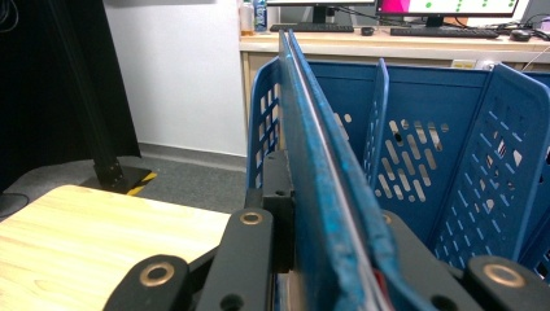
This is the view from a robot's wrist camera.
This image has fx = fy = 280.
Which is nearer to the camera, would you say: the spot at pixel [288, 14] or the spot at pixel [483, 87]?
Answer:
The spot at pixel [483, 87]
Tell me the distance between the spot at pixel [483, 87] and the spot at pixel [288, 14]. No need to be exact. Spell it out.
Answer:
One hundred eighty-two centimetres
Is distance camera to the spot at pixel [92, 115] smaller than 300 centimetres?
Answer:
Yes
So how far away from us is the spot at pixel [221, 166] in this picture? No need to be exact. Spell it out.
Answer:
One hundred seventy centimetres
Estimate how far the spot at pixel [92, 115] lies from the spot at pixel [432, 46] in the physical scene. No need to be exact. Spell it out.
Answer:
One hundred sixty centimetres
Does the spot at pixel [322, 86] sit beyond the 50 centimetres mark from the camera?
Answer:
No
